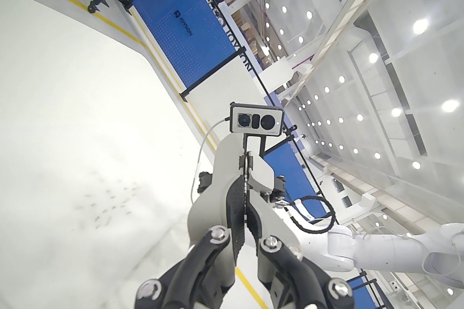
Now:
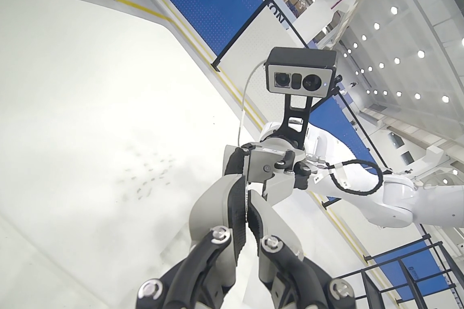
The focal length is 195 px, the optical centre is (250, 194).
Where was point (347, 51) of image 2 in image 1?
[302, 106]
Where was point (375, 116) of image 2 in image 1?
[321, 163]
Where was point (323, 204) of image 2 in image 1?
hidden
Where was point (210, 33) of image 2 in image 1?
[183, 67]
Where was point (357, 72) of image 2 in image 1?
[309, 124]
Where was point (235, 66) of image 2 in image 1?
[203, 101]
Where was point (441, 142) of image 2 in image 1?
[374, 191]
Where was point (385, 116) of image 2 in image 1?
[330, 164]
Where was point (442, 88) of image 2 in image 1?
[375, 146]
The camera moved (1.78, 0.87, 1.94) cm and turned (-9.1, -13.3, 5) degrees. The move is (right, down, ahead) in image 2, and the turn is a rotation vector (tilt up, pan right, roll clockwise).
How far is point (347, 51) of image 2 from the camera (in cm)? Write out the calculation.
Same point in image 1: (302, 106)
Lens distortion: too large to triangulate
Depth by eye ≈ 558.2 cm
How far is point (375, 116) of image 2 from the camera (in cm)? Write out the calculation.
Same point in image 1: (321, 163)
Lens distortion: small
With the camera's turn undone = (321, 163) rotated by (9.1, 13.3, -5) degrees = (378, 114)
Disparity in x = 378 - 375 = 3 px, too small to triangulate
Depth by eye ≈ 577.2 cm
